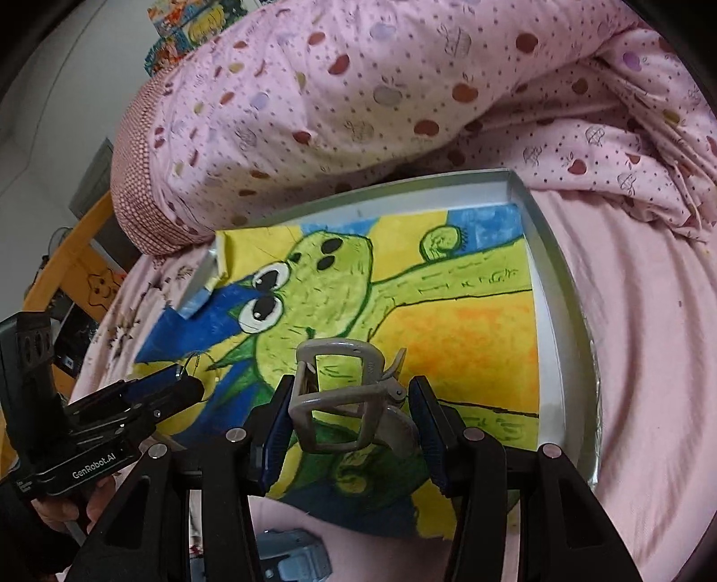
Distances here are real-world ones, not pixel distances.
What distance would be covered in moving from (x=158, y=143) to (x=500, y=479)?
45.4cm

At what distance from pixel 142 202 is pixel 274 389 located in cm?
36.5

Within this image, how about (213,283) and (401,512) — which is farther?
(213,283)

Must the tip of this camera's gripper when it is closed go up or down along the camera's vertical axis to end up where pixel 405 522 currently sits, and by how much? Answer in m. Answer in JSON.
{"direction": "down", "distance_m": 0.074}

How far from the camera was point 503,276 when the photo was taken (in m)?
0.174

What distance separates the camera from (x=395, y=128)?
0.181 m

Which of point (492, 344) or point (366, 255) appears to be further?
point (366, 255)

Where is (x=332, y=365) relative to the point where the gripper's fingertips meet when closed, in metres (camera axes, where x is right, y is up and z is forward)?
(-0.016, -0.001, 0.060)

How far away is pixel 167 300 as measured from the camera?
1.204ft

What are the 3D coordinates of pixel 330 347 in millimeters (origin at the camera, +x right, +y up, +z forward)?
(-10, -14, 109)

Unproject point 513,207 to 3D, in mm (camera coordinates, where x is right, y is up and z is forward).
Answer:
(132, 87, 189)

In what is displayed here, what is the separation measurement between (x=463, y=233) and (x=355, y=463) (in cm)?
18.7

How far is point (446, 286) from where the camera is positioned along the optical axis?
0.618ft

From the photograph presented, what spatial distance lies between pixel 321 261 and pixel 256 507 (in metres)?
0.217

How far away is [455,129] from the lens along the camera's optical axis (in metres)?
0.177

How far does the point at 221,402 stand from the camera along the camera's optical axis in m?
0.207

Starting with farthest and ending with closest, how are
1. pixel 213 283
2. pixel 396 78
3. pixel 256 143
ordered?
pixel 213 283, pixel 256 143, pixel 396 78

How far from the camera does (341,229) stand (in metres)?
0.271

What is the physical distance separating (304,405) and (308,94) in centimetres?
21.4

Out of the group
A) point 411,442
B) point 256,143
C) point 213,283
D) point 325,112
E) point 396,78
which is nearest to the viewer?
point 411,442

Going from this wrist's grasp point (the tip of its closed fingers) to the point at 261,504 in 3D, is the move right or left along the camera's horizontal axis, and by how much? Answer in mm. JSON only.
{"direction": "left", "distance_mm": 63}

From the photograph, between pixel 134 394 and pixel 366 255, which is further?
pixel 366 255

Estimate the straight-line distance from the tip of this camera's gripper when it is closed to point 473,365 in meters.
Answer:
0.073

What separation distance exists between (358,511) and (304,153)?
0.874 feet

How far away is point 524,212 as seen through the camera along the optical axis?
17.9cm

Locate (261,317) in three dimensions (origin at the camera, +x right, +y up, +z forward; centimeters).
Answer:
(-8.6, -0.5, 24.7)

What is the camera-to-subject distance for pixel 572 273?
0.145 metres
